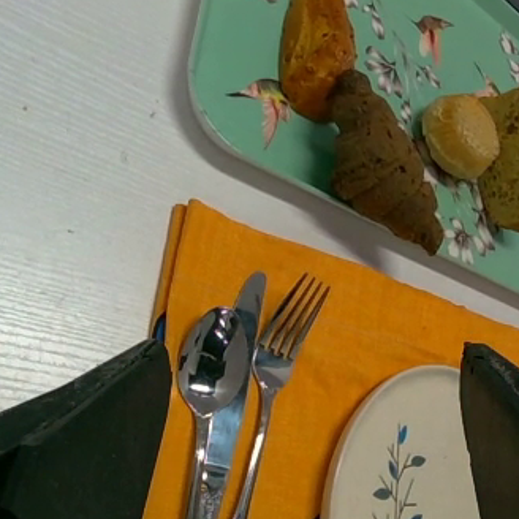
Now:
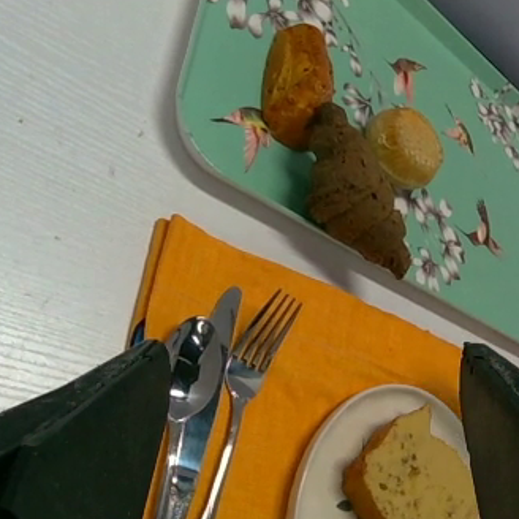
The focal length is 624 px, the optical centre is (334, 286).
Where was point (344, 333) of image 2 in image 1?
[375, 313]
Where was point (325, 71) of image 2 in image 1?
[345, 36]
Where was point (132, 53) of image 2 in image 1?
[139, 27]
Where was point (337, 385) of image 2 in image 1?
[370, 368]
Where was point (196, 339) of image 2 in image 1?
[220, 332]
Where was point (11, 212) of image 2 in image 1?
[21, 207]
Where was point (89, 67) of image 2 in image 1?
[94, 45]
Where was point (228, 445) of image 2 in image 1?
[259, 438]
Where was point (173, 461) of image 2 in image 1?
[202, 457]
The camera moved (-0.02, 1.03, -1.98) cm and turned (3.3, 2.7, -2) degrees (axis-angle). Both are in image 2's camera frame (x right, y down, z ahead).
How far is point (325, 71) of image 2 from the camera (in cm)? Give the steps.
Same point in image 1: (345, 36)
Lens distortion: small
Corrected for the turn = (345, 36) rotated by (-3.3, -2.7, 2) degrees = (324, 77)
Parallax in y = 77 - 71 = 6 px, too small to triangulate
Estimated depth ≈ 43.3 cm
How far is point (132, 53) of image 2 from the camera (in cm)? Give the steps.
Same point in image 1: (139, 27)
Lens distortion: small
Corrected for the turn = (139, 27) rotated by (-3.3, -2.7, 2) degrees = (120, 58)
Parallax in x = 120 - 132 = -12 px
Pixels from centre = 120 - 334 = -214 px
Depth = (focal length × move right - pixels from centre × move ahead) / parallax = (624 × (-0.02) - (-214) × (-1.98)) / (-12) = (-12.48 - 423.72) / (-12) = -436.2 / (-12) = 36.4 cm
